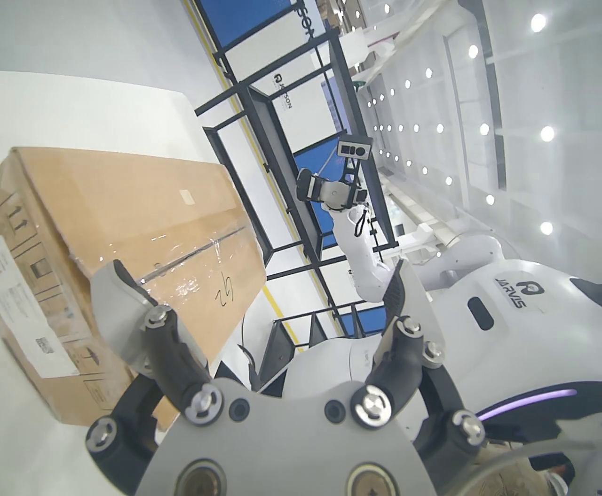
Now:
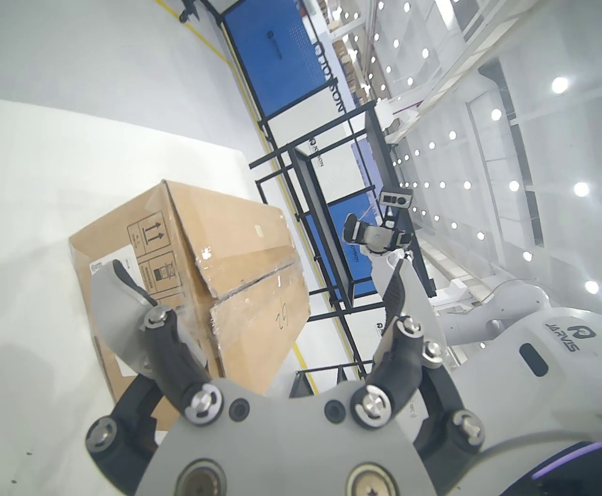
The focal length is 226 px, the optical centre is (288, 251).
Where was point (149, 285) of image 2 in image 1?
[32, 284]
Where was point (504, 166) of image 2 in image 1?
[476, 109]
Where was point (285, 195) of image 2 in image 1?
[251, 141]
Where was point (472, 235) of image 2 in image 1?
[441, 180]
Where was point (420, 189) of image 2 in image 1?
[394, 133]
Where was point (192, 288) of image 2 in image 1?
[74, 286]
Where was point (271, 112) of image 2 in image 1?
[229, 42]
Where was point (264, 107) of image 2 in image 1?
[219, 36]
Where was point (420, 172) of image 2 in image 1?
[395, 114]
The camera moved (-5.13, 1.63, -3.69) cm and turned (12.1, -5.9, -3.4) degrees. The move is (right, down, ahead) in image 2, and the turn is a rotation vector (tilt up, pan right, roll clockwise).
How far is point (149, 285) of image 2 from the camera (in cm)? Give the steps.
Same point in image 1: (32, 284)
Lens distortion: too large to triangulate
Depth ≈ 20.3 cm
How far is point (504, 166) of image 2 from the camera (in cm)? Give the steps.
Same point in image 1: (476, 109)
Lens distortion: too large to triangulate
Depth ≈ 385.7 cm
